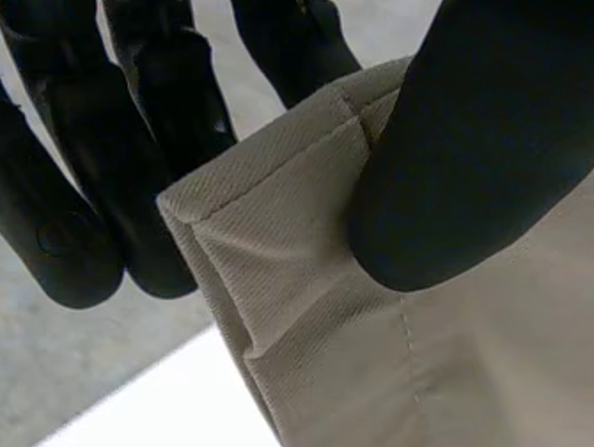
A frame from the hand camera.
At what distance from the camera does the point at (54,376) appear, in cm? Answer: ~58 centimeters
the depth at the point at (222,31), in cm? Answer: ~63 centimeters
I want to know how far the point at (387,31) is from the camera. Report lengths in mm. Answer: ~701 millimeters
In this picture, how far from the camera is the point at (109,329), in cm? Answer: ~60 centimeters
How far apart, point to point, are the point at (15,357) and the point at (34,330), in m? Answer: ~0.03 meters
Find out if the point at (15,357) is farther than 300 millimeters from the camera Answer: yep
